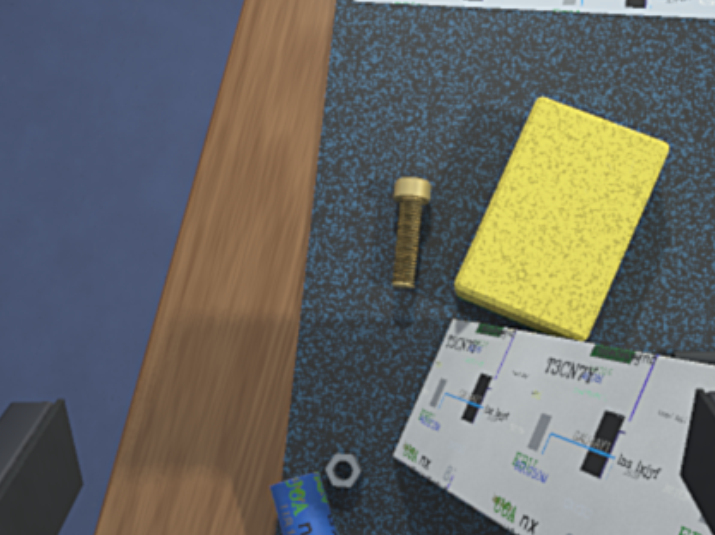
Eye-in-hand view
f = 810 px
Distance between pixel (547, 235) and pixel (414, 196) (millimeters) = 59
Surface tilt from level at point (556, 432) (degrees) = 59
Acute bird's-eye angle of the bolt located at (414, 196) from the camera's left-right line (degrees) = 84
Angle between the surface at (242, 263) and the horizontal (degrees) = 0
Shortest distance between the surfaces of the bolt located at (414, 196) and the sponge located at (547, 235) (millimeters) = 17
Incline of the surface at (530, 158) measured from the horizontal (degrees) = 0
